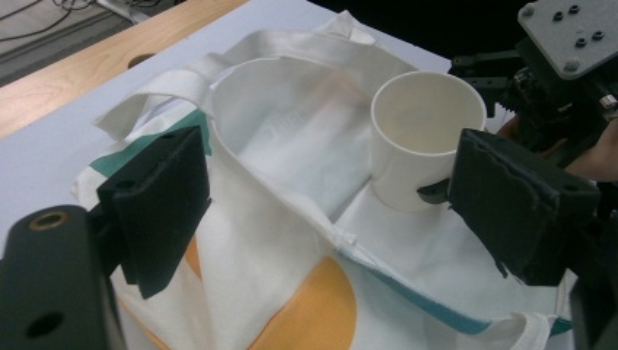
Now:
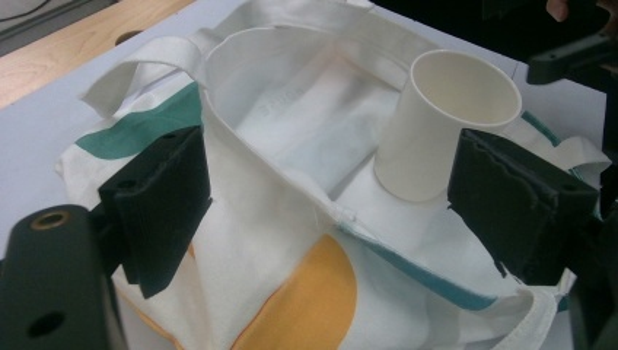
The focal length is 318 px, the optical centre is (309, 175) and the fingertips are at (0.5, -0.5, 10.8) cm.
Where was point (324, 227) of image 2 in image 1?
[325, 250]
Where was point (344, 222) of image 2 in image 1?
[344, 247]
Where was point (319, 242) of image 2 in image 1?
[320, 264]
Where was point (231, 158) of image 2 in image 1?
[235, 181]
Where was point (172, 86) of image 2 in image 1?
[182, 110]
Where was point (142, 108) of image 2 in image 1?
[152, 132]
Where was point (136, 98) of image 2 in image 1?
[147, 121]
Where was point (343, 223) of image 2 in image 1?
[342, 248]
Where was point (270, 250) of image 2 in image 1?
[273, 271]
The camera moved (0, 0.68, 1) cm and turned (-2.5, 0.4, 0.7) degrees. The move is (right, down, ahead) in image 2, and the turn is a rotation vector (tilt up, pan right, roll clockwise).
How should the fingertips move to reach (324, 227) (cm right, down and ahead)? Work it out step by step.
Match in image 1: (325, 250)
Lens distortion: small
Without the rotation = (325, 250) rotated by (2.5, -0.4, -0.7) degrees = (323, 235)
Disparity in y = 235 - 227 = 8 px, too small to triangulate
Estimated depth ≈ 20.1 cm
Right of the camera = (x - centre x) × depth / focal length = (324 - 309) × 20.1 / 318 = 0.9 cm
Down from the camera = (y - centre y) × depth / focal length = (227 - 175) × 20.1 / 318 = 3.3 cm
Offset = (right, down, depth) - fingertips = (0.9, 3.3, 20.1) - (0.5, -0.5, 10.8) = (0.4, 3.8, 9.3) cm
Is that point where the fingertips would close? no
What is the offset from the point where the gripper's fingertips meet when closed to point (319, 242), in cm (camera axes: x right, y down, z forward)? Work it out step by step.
Match in image 1: (320, 264)
Lens distortion: small
Without the rotation = (320, 264) rotated by (2.5, -0.4, -0.7) degrees = (319, 249)
Disparity in y = 249 - 242 = 7 px, too small to triangulate
Estimated depth ≈ 19.4 cm
Right of the camera = (x - centre x) × depth / focal length = (319 - 309) × 19.4 / 318 = 0.6 cm
Down from the camera = (y - centre y) × depth / focal length = (242 - 175) × 19.4 / 318 = 4.1 cm
Offset = (right, down, depth) - fingertips = (0.6, 4.1, 19.4) - (0.5, -0.5, 10.8) = (0.1, 4.6, 8.6) cm
Is that point where the fingertips would close? no
